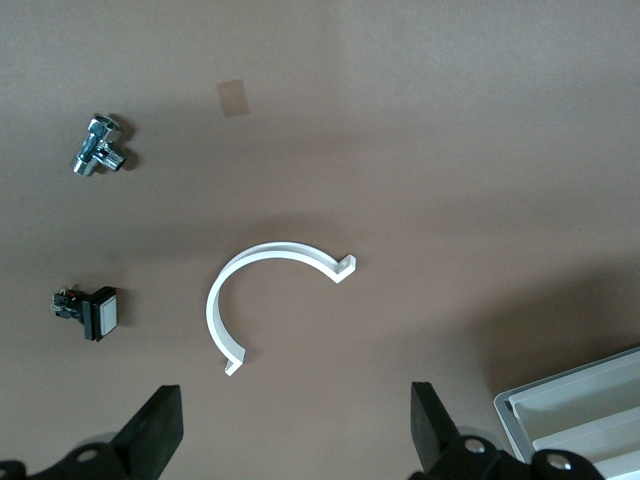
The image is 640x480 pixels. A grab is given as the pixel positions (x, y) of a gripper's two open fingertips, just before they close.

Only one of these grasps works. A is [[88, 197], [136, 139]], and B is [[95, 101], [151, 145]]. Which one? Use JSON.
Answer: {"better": "A", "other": "slips"}

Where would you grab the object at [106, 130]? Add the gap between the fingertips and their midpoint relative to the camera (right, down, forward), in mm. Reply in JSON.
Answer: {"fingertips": [[77, 132], [133, 172]], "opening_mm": 57, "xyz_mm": [-200, -85, 355]}

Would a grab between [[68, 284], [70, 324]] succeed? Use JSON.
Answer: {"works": true}

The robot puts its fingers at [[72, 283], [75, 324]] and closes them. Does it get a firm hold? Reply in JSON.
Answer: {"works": true}

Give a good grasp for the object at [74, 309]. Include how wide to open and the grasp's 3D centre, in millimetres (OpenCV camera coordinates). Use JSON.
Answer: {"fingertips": [[77, 329], [99, 275]], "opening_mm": 79, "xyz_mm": [-253, 64, 414]}

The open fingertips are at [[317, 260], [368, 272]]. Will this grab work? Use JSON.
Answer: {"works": false, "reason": "finger_hits_object"}

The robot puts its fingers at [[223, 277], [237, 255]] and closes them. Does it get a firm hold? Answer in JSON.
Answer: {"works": false, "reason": "too_narrow"}

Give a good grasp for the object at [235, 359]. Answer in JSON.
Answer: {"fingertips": [[219, 257], [241, 275]]}

